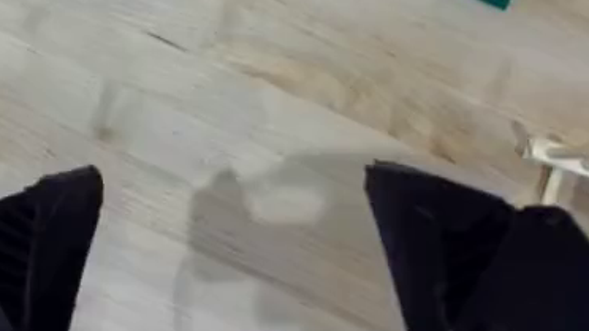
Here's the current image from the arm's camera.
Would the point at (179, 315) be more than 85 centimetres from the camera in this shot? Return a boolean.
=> false
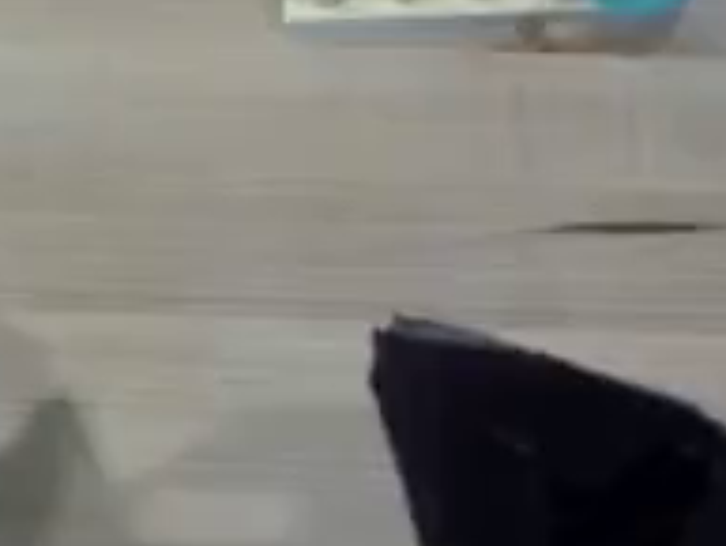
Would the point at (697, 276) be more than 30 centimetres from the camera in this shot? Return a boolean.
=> true
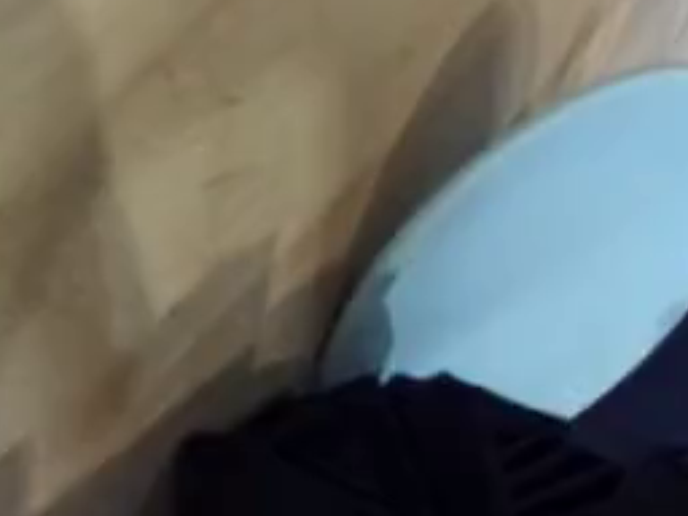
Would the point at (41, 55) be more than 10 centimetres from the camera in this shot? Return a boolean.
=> false
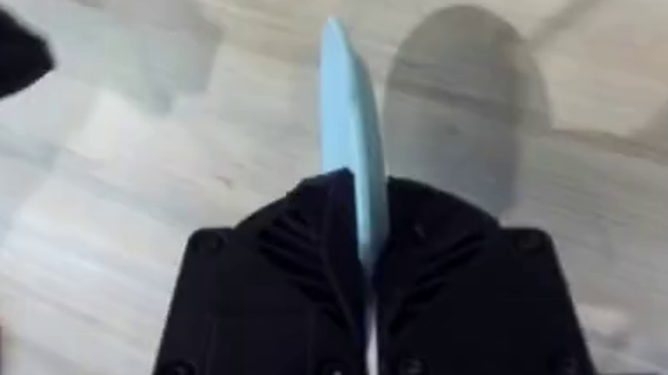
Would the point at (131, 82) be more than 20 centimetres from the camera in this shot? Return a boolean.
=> true
